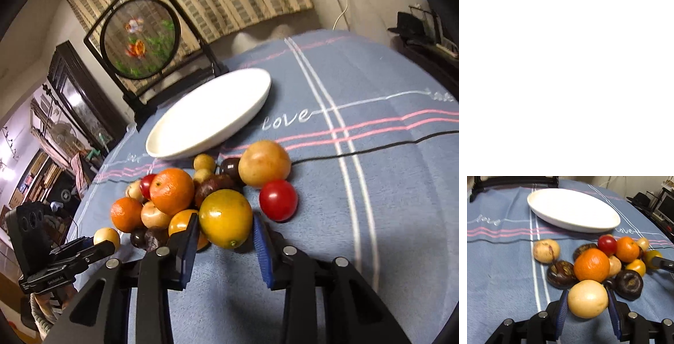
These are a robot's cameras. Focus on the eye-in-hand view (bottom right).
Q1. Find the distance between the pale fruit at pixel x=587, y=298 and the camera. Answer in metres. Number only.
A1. 0.099

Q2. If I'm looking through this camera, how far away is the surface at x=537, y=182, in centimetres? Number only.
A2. 40.7

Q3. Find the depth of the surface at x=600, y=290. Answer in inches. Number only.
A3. 4.2

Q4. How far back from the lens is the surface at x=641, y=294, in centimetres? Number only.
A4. 17.1

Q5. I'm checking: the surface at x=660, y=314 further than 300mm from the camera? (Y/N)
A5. N

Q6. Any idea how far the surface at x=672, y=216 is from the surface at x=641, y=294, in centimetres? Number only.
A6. 151.8

